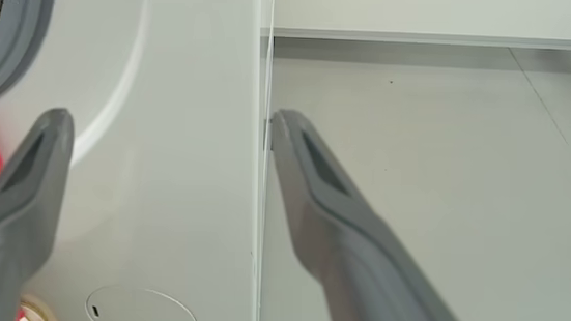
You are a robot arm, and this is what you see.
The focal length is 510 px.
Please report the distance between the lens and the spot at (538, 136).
approximately 918 millimeters
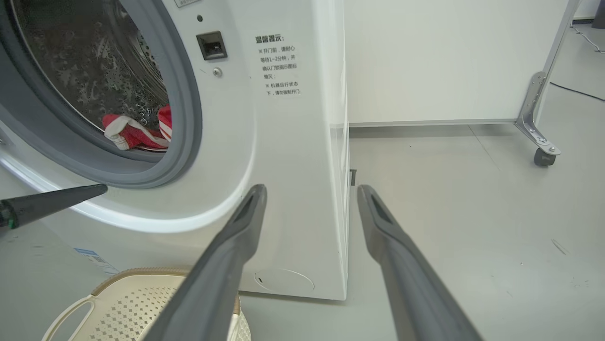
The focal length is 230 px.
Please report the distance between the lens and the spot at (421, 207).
approximately 630 millimeters
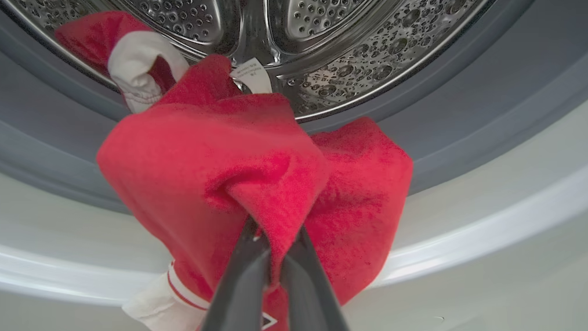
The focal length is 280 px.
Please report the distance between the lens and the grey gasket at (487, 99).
approximately 136 millimeters
